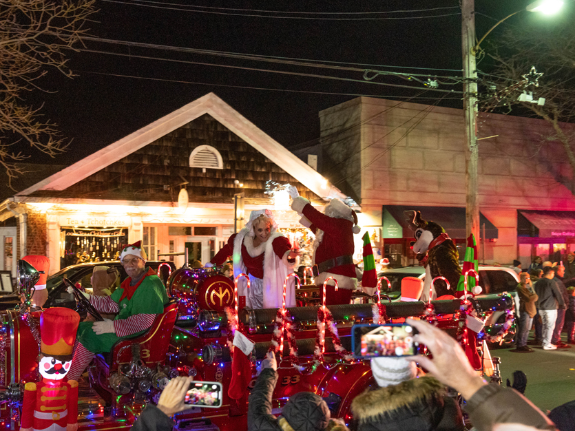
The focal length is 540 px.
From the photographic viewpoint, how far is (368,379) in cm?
458

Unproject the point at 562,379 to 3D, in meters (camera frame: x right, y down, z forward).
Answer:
(4.31, 2.60, 8.93)

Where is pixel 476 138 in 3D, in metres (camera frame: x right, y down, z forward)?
(4.43, -1.81, 13.41)

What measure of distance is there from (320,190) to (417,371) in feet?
51.6

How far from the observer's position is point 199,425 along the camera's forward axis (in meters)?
4.02

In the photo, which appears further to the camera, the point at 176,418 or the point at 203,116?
the point at 203,116

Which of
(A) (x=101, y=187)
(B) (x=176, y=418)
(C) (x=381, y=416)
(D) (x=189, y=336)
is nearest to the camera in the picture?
(C) (x=381, y=416)

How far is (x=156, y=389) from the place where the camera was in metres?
3.99

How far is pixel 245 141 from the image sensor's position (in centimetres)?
1756

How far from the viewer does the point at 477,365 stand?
5.07 metres

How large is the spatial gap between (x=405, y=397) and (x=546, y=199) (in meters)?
24.4

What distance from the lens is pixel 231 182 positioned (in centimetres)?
1737

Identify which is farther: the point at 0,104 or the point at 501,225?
the point at 501,225

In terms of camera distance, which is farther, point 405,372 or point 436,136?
point 436,136

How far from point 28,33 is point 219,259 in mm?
5833

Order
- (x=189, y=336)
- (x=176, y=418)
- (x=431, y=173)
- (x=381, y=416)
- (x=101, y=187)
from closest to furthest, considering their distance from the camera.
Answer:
1. (x=381, y=416)
2. (x=176, y=418)
3. (x=189, y=336)
4. (x=101, y=187)
5. (x=431, y=173)

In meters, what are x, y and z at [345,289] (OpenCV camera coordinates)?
(0.55, 0.72, 5.30)

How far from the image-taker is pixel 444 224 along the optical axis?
67.1ft

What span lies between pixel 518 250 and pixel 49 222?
1823 centimetres

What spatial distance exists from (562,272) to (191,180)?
405 inches

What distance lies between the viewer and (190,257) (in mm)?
17587

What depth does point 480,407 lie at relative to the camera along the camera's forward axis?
1618 millimetres

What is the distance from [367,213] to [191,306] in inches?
612
